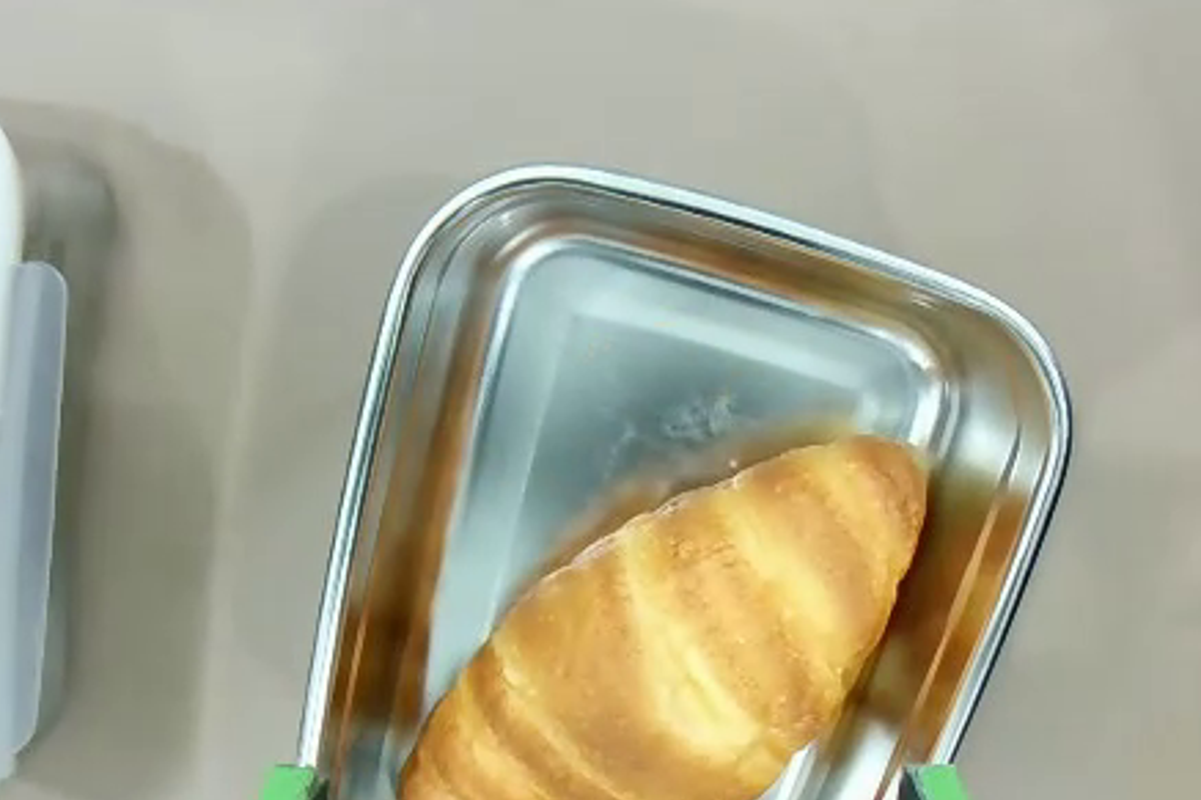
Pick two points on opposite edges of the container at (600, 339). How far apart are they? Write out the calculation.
Real size ≈ 12.7 cm
Edges: (335, 532), (969, 714)
Apparent size = √((969 - 335)² + (714 - 532)²) = 660 px
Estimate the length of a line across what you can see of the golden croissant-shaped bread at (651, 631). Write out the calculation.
Real size ≈ 6.4 cm
Edges: (592, 545), (760, 790)
Apparent size = √((760 - 592)² + (790 - 545)²) = 297 px
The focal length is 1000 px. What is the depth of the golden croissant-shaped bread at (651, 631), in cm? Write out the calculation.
Distance = focal length × real size / apparent size = 1000 × 6.4 / 297 = 21.5 cm
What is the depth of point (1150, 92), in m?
0.202
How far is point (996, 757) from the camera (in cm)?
24.9
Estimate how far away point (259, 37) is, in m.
0.212
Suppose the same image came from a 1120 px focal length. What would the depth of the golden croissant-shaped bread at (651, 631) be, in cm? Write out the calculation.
Distance = focal length × real size / apparent size = 1120 × 6.4 / 297 = 24.1 cm
